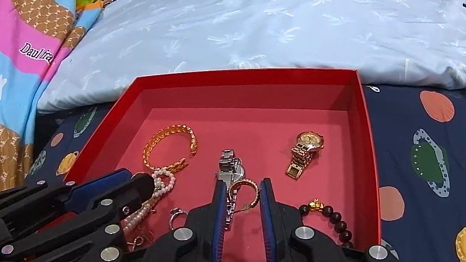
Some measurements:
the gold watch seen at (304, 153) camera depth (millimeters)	183
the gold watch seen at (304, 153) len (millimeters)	42
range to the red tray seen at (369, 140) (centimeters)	14.3
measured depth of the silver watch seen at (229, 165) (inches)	7.6
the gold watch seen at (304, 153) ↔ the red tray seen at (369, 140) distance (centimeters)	5.4
